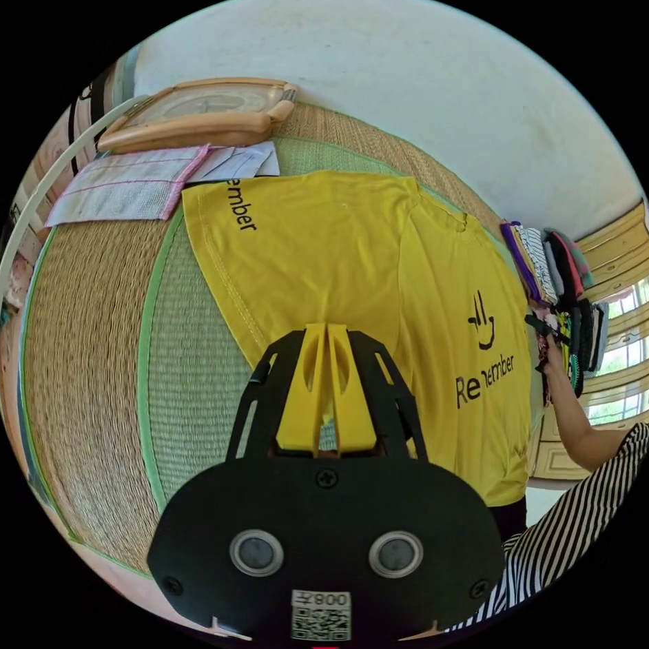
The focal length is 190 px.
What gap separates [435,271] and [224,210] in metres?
0.293

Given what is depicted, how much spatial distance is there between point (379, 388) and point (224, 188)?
24.3 cm

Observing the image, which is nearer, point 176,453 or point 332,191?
point 176,453

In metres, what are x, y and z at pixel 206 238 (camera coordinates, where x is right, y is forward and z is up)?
(-0.115, 0.157, 0.084)

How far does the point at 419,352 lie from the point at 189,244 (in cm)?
27.5

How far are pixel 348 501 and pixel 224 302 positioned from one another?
0.162 m

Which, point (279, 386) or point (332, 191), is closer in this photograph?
point (279, 386)

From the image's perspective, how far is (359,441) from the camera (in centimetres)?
6.0

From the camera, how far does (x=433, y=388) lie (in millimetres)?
206

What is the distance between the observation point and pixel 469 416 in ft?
0.735

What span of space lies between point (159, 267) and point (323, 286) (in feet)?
0.537

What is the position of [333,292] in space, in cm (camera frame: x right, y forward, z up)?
(0.8, 19.1, 3.2)

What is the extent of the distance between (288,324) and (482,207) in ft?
2.729

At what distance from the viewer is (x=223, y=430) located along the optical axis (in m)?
0.133

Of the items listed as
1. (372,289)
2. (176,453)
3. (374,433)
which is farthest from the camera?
(372,289)

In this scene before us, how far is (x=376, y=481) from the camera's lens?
0.044m

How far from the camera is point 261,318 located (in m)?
0.160

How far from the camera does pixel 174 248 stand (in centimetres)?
14.8

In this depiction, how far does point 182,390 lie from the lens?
128mm

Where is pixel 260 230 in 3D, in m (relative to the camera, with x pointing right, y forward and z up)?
(-0.066, 0.179, 0.096)

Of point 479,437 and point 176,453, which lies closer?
point 176,453

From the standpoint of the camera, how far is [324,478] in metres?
0.047

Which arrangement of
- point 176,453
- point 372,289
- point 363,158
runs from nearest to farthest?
point 176,453, point 372,289, point 363,158
